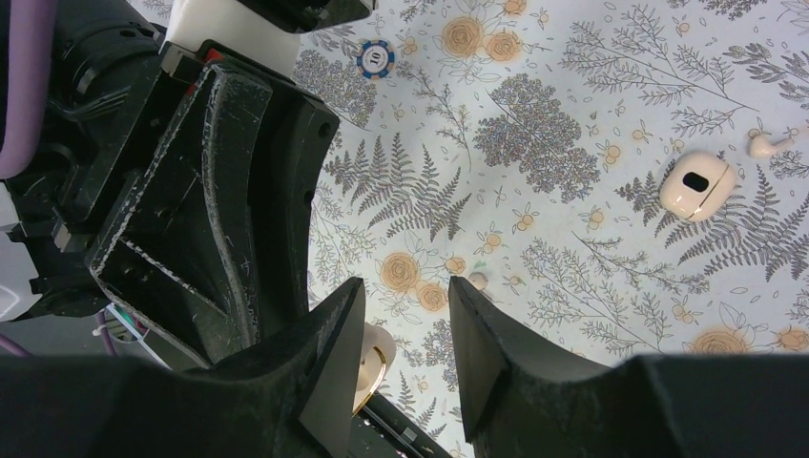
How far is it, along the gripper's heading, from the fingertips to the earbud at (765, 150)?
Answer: About 18 centimetres
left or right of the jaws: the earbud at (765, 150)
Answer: Right
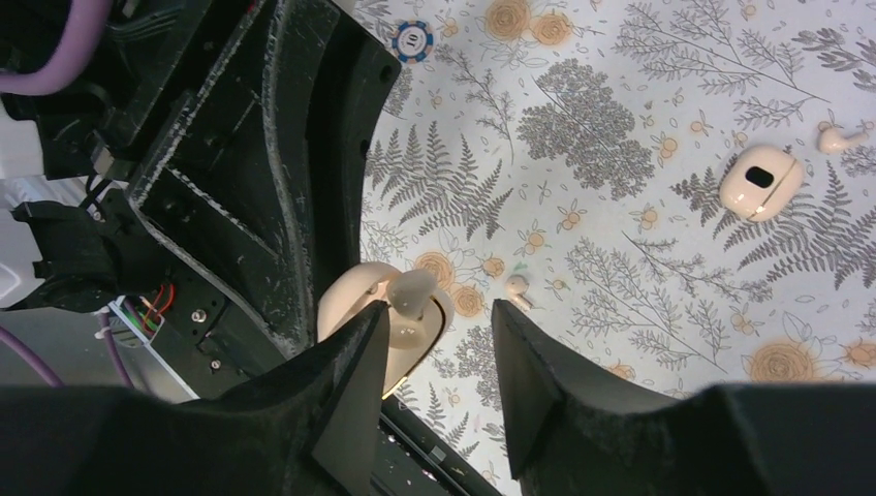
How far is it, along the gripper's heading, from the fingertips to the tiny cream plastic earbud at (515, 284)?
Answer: About 15 centimetres
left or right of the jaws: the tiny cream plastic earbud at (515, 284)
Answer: Right
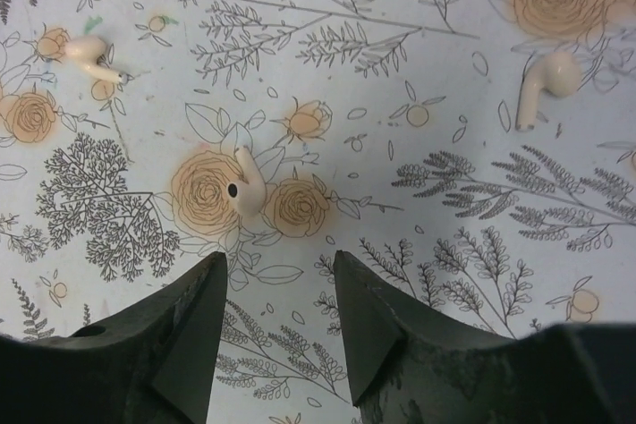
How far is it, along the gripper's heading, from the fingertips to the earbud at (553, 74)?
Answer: About 5 centimetres
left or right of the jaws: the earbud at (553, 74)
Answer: Right
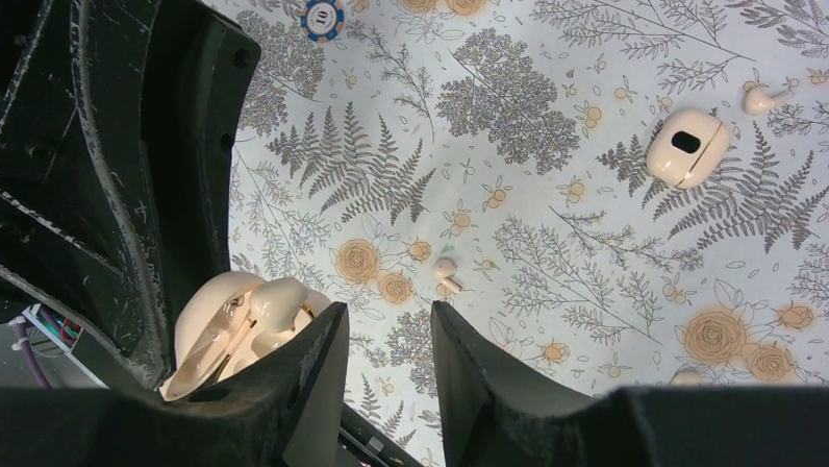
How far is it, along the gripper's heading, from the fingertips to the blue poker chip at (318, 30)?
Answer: About 33 centimetres
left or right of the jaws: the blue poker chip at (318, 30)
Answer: Left
